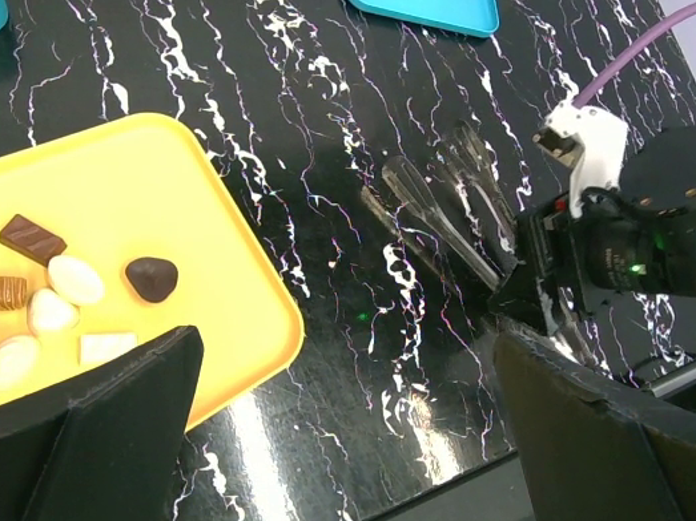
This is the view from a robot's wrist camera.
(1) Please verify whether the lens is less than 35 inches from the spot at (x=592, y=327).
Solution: yes
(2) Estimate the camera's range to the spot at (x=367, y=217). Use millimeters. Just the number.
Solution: 459
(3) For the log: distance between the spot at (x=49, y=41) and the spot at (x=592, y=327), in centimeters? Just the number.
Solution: 54.6
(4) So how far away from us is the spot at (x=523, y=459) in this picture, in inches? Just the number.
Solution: 4.9
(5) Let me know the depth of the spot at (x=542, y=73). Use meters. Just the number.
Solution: 0.607
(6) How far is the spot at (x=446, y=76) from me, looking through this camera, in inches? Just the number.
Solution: 21.5
